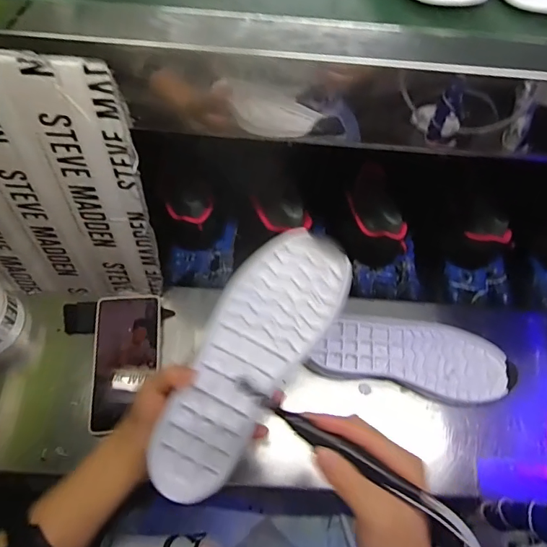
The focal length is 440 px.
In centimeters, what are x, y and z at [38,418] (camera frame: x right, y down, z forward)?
(-46.0, 28.5, 86.9)

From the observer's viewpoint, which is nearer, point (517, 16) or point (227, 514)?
point (517, 16)

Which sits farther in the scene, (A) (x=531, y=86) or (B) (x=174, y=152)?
(A) (x=531, y=86)

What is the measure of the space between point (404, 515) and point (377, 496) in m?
0.022

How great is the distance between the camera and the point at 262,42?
1.055ft

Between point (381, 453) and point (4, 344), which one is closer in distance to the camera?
point (381, 453)

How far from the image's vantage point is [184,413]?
1.339 ft

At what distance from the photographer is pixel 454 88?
69.9 cm

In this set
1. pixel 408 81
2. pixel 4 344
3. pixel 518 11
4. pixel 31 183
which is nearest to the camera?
pixel 518 11

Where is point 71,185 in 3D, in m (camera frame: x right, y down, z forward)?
(-0.195, -0.084, 0.427)

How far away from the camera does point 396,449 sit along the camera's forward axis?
0.327m

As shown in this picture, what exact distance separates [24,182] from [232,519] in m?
0.484

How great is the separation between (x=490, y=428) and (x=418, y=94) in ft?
1.898

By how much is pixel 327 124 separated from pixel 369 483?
0.347m

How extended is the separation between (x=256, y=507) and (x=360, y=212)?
0.440 metres

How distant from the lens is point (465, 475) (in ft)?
1.736

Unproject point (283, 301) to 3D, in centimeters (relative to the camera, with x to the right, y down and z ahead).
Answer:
(1.0, 2.6, 42.1)

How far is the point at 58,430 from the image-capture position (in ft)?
2.920

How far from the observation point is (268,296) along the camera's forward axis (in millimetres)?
421

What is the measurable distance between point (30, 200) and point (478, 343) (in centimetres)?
56.3

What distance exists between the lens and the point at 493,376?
56.5 centimetres

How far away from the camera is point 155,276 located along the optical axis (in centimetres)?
55.9

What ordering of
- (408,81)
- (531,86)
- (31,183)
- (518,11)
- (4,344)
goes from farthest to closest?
(408,81) → (531,86) → (4,344) → (31,183) → (518,11)
